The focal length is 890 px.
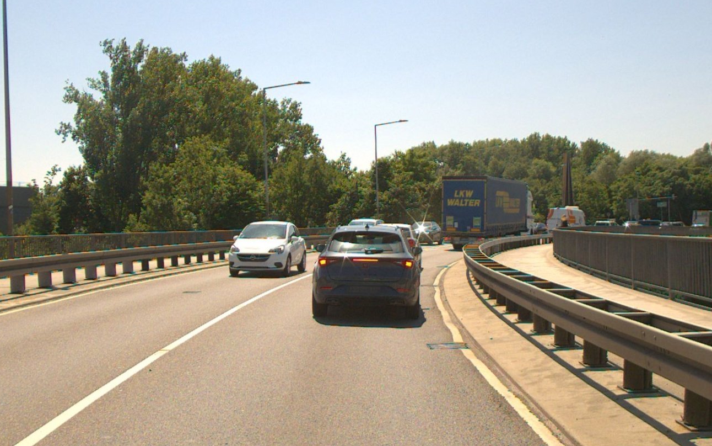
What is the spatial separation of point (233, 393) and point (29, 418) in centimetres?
181

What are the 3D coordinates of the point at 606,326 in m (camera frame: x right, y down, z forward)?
(2.13, 0.84, 7.70)

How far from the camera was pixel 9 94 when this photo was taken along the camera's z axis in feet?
77.1

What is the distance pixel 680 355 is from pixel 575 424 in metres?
0.98

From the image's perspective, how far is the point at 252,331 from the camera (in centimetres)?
1248

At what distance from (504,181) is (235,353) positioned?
4633 cm

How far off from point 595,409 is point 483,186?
1687 inches

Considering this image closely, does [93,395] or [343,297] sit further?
[343,297]

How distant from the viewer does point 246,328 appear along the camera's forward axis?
12.7 metres

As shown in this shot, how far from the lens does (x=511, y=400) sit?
751 centimetres

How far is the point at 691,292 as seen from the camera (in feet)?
45.8

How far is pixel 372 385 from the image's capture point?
835 centimetres

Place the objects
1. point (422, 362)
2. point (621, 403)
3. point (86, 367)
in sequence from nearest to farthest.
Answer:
point (621, 403) < point (86, 367) < point (422, 362)

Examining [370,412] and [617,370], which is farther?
[617,370]

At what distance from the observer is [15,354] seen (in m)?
10.0

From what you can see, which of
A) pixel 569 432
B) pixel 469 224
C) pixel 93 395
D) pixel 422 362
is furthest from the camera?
pixel 469 224

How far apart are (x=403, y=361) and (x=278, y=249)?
1540 cm

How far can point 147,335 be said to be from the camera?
1173 cm

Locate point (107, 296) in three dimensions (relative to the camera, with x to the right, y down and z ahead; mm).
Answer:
(-5044, 1426, 17901)

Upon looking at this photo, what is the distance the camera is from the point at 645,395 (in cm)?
720

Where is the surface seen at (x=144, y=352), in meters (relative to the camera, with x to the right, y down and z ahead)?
(-2.45, 1.43, 10.23)

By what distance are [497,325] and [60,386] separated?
6.28m
